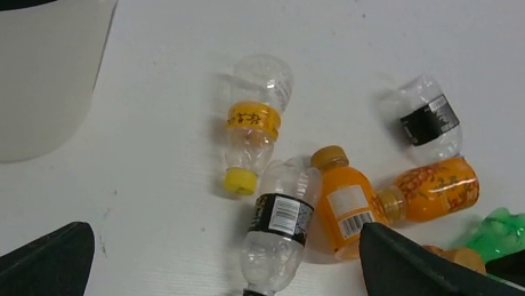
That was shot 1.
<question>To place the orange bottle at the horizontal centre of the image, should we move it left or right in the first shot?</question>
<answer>Left</answer>
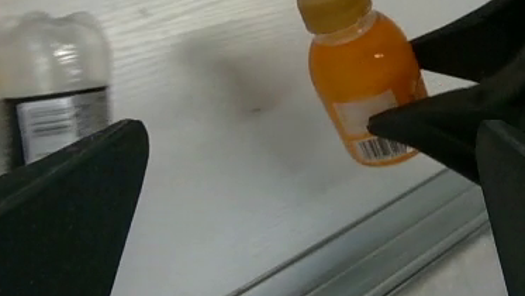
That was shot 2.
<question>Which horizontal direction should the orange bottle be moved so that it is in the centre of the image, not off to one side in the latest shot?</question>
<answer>Left</answer>
